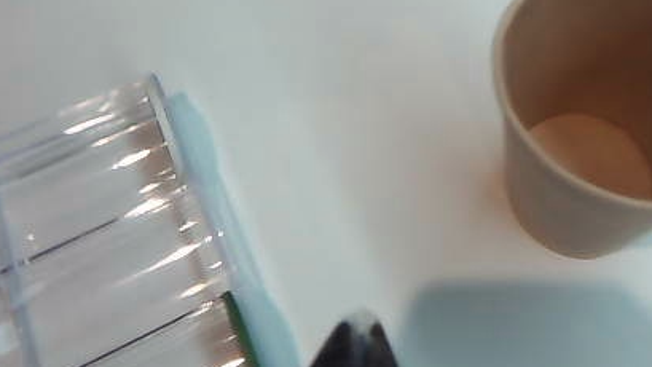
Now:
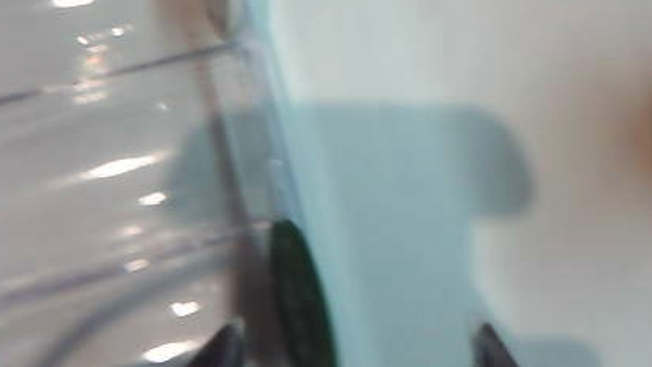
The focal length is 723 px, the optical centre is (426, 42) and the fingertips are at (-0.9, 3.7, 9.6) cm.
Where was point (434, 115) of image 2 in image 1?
[341, 210]
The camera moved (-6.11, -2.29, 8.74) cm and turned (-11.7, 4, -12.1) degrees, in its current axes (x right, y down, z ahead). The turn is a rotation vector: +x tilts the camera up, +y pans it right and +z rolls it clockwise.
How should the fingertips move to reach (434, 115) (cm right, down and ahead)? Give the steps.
Match in image 1: (341, 210)
Lens distortion: small
Corrected for the turn = (341, 210) rotated by (11.7, -4, 12.1) degrees = (274, 35)
Shift in x = 274 - 434 = -160 px
Pixels from centre = 274 - 426 = -152 px
Depth = (focal length * move right - pixels from centre * move ahead) / shift = (723 * (-6.11) - (-152) * 8.74) / (-160) = (-4417.53 - (-1328.48)) / (-160) = -3089.05 / (-160) = 19.3 cm
Right of the camera = (x - centre x) * depth / focal length = (434 - 426) * 19.3 / 723 = 0.2 cm
Down from the camera = (y - centre y) * depth / focal length = (115 - 42) * 19.3 / 723 = 1.9 cm
From the fingertips = (right, down, depth) - fingertips = (0.2, 1.9, 19.3) - (-0.9, 3.7, 9.6) = (1.1, -1.8, 9.7) cm
Would the fingertips close on that exact spot? no
